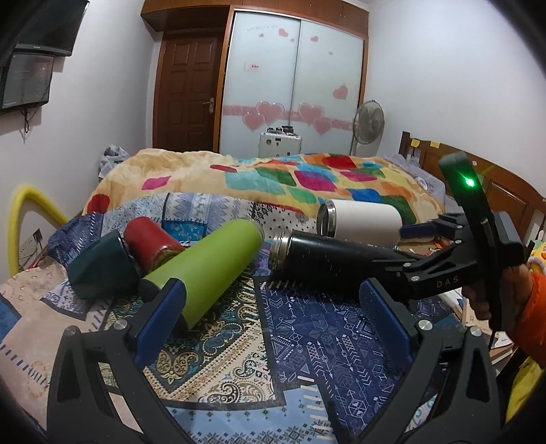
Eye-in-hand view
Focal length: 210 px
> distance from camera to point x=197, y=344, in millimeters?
165 millimeters
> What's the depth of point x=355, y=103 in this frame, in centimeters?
196.4 centimeters
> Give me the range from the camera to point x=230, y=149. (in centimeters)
201.9 centimeters
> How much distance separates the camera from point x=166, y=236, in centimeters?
24.0 centimeters
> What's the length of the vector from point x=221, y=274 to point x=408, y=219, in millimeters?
802 millimeters
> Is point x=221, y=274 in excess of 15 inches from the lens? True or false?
false
